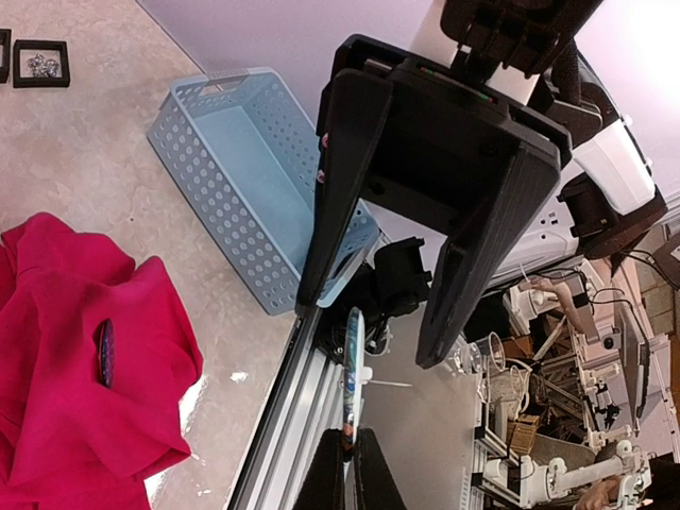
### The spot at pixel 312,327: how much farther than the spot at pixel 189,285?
From the camera, the spot at pixel 312,327 is more distant than the spot at pixel 189,285 by 11.5 centimetres.

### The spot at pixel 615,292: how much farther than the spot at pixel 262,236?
From the camera, the spot at pixel 615,292 is more distant than the spot at pixel 262,236 by 25.2 centimetres.

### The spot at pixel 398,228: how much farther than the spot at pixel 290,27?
From the camera, the spot at pixel 398,228 is more distant than the spot at pixel 290,27 by 16.2 centimetres.

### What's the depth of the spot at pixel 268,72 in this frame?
The spot at pixel 268,72 lies at roughly 47.7 centimetres from the camera.

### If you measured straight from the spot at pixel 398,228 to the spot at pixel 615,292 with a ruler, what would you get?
The direct distance between the spot at pixel 398,228 and the spot at pixel 615,292 works out to 48.9 centimetres.

